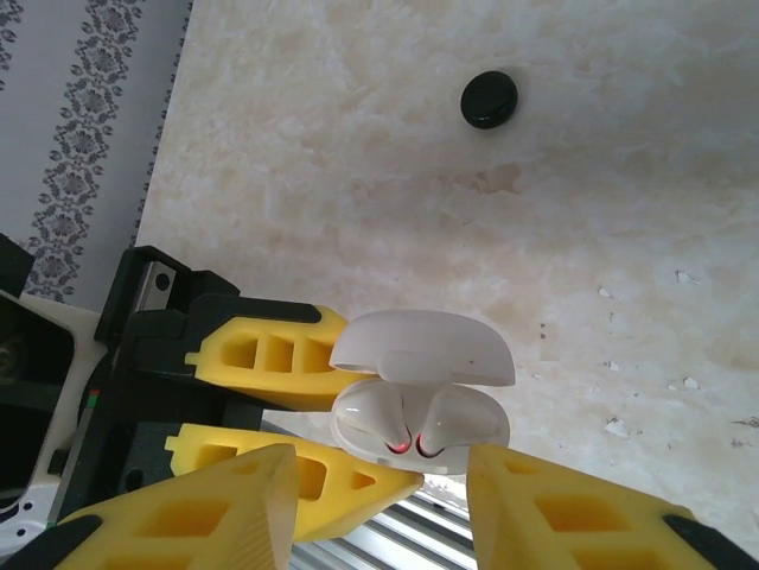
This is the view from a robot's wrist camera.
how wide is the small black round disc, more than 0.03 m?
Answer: Yes
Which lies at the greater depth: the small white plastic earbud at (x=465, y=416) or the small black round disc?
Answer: The small black round disc
